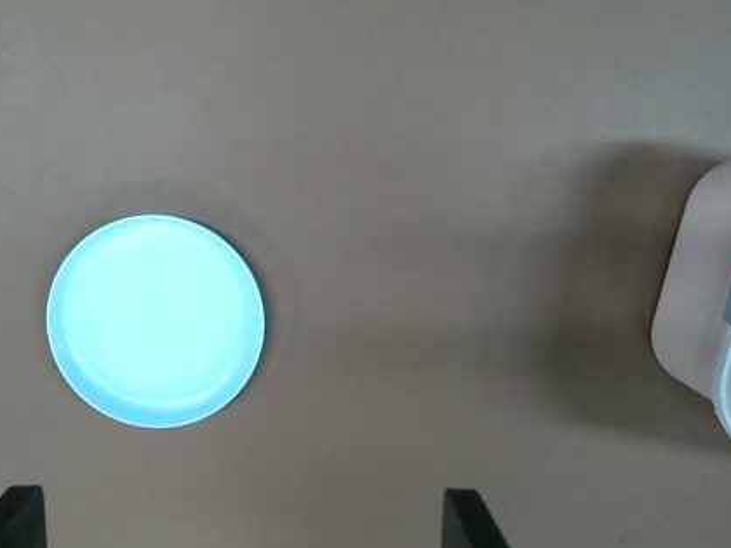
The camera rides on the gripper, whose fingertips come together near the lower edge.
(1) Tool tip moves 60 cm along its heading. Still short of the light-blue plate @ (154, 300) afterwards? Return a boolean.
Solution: false
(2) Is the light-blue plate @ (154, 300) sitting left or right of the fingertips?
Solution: That's left.
